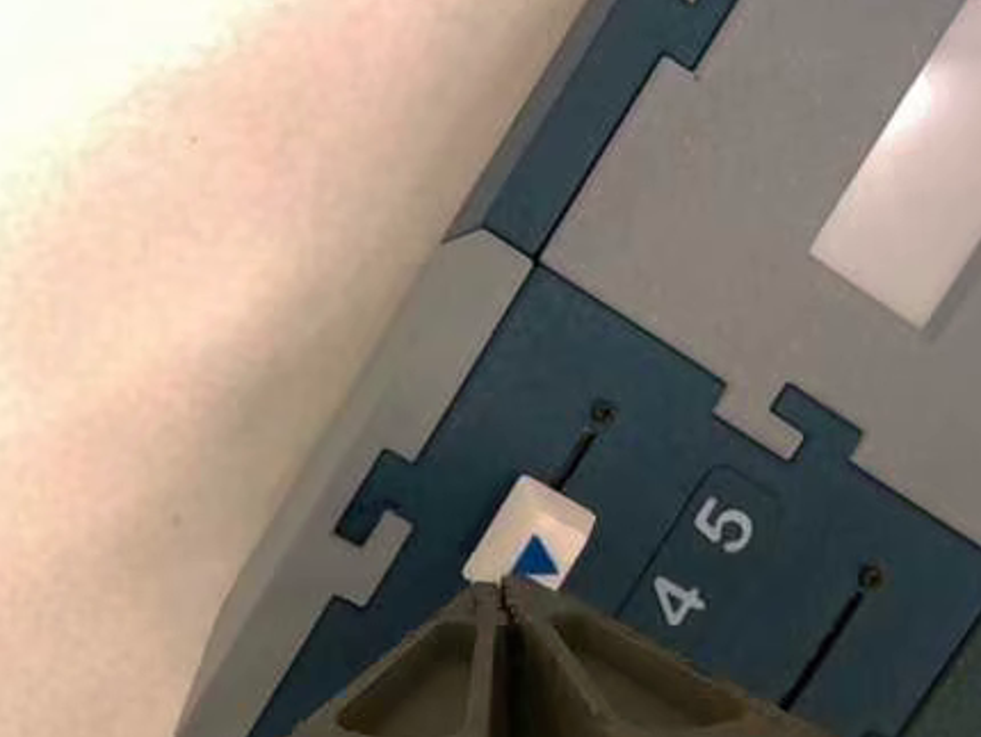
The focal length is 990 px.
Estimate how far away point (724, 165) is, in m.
0.15
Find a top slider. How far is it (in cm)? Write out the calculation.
Location: (532, 537)
Endpoints: (491, 523), (570, 569)
Size in pixels = √((570 - 491)² + (569 - 523)²) = 91 px
Physical size ≈ 1.4 cm
Depth = focal length · physical size / size in pixels = 990 · 1.4 / 91 = 15.2 cm
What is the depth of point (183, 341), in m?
0.23
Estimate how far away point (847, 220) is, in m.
0.16
